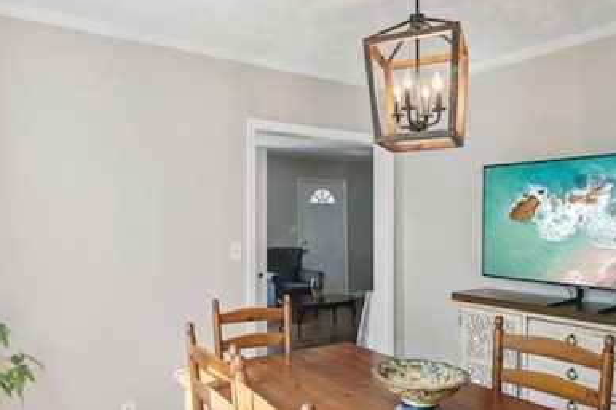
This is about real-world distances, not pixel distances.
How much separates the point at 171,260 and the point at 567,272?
2.30 m

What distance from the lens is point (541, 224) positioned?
3012 mm

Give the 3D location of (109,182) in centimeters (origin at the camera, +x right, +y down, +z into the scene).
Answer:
(-112, -13, 263)

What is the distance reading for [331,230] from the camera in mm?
8447

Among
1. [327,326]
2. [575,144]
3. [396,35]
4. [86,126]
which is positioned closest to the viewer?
[396,35]

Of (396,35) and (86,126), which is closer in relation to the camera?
(396,35)

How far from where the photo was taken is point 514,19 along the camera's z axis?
2.81m

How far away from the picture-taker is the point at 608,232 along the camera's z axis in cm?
274

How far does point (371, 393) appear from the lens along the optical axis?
1.68 metres

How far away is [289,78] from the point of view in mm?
3414

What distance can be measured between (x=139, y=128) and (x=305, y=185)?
5.61 metres

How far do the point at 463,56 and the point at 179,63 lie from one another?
6.32 ft

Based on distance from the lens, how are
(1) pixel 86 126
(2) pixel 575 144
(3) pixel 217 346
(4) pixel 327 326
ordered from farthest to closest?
(4) pixel 327 326 > (2) pixel 575 144 > (1) pixel 86 126 > (3) pixel 217 346

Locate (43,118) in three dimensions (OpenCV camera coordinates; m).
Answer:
(-1.40, -0.45, 2.45)

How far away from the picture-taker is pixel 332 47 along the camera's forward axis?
123 inches

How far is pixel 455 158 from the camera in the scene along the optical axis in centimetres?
367

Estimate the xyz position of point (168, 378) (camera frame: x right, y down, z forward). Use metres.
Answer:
(-0.84, 1.05, 2.80)

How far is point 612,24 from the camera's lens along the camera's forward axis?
288cm

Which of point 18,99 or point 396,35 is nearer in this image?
point 396,35

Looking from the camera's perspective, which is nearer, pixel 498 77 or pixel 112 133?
pixel 112 133

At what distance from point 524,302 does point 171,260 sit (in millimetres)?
2068

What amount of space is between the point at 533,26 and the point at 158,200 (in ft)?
7.82

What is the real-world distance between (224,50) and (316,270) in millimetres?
5569
